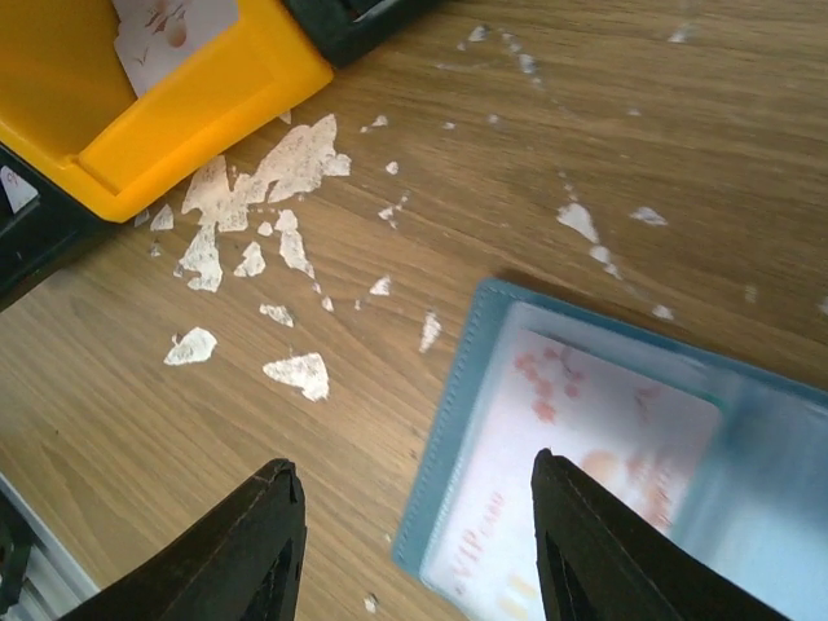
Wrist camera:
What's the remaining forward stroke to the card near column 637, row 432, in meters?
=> 0.031 m
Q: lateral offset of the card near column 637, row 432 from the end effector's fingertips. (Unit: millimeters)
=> right 56 mm
